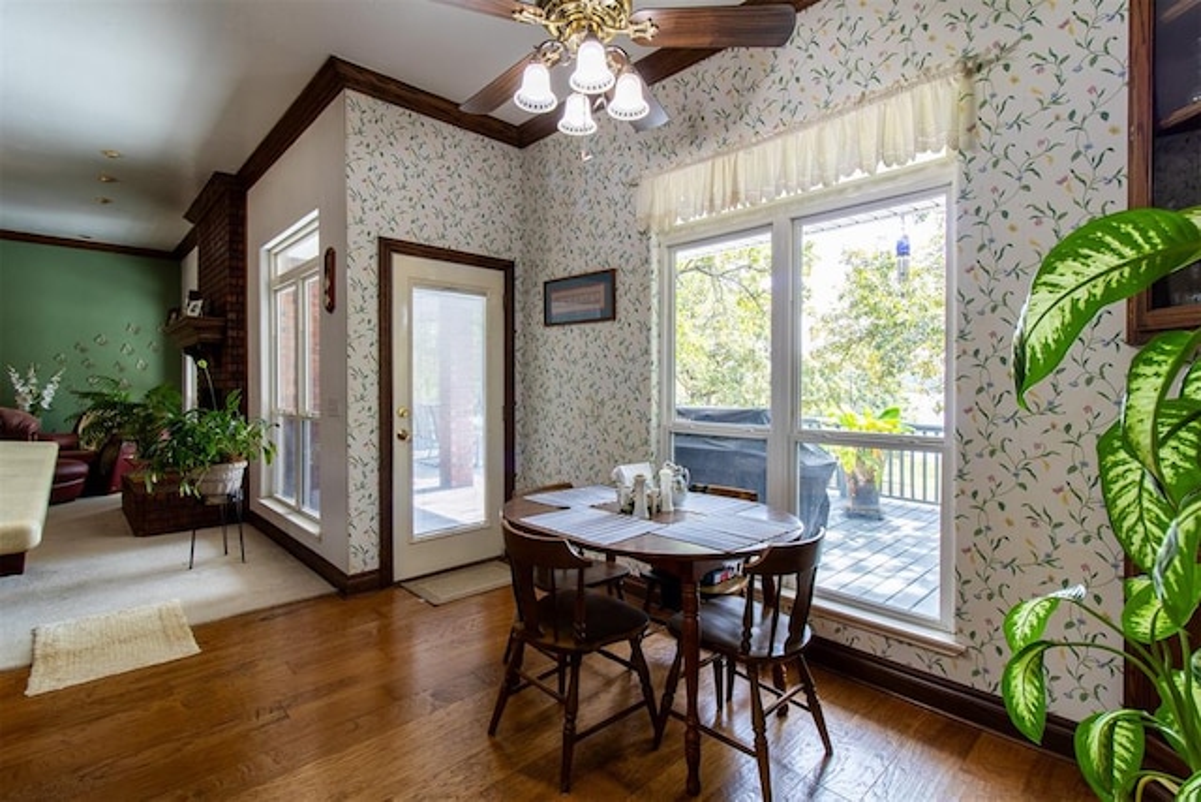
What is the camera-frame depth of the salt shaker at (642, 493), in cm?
217.4
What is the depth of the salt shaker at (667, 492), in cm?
223.0
